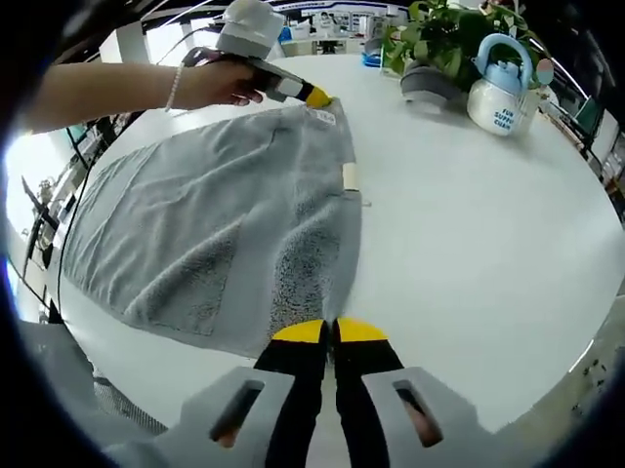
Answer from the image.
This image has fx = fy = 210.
1. For this image, determine the depth of the grey towel at (215, 234).
6.5 inches
2. For this image, determine the depth of the white table at (469, 225).
6.2 inches
3. For this image, determine the depth of pixel (451, 328).
4.4 inches
4. For this image, determine the depth of pixel (298, 152).
8.8 inches
